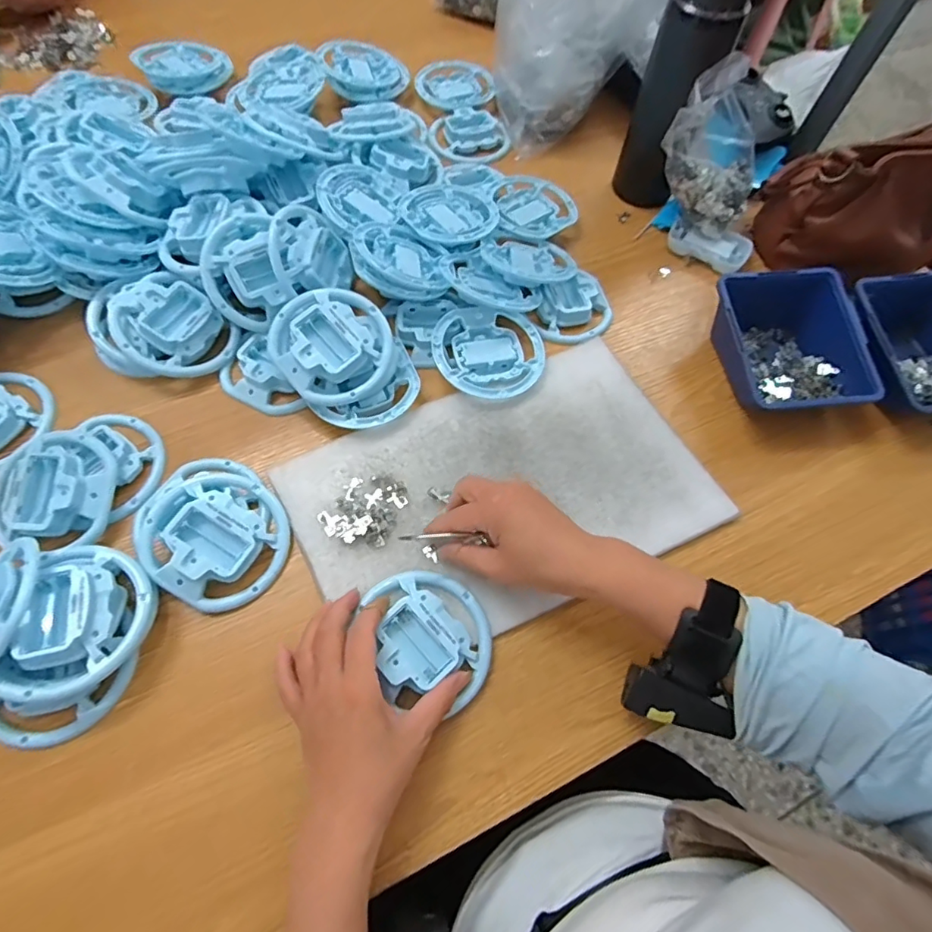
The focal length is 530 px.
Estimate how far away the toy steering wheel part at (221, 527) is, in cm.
40.8
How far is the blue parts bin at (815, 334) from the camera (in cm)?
50.6
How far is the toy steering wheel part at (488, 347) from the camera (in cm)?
49.9
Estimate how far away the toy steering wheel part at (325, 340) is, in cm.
45.9
